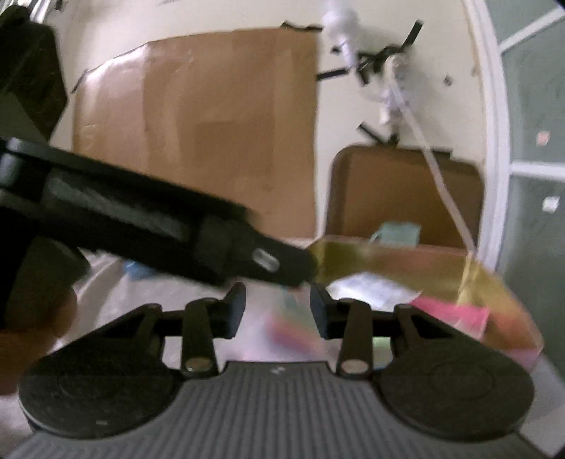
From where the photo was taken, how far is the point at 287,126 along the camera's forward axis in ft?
1.673

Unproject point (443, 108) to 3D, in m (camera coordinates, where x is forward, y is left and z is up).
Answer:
(0.452, -0.368, 0.257)

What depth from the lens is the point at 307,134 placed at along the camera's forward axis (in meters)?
0.510

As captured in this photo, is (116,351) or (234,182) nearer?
(116,351)

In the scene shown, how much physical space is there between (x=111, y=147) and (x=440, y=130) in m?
0.800

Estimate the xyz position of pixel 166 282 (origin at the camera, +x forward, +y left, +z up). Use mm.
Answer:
(419, 187, -97)

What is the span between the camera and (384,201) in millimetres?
489

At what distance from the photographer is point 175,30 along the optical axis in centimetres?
49.4

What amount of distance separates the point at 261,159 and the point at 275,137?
55 mm

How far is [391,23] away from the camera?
0.425m

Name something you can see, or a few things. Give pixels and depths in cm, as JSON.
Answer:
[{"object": "gold box", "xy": [388, 261], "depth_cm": 43.7}]

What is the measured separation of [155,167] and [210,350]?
0.596 meters

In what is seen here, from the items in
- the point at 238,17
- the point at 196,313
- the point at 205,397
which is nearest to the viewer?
the point at 205,397

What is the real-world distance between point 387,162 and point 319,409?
1.656 ft

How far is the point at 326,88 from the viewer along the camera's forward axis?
19.12 inches

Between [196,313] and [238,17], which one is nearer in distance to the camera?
[196,313]

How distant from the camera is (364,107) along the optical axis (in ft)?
1.581

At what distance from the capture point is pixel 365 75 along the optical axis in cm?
46.6
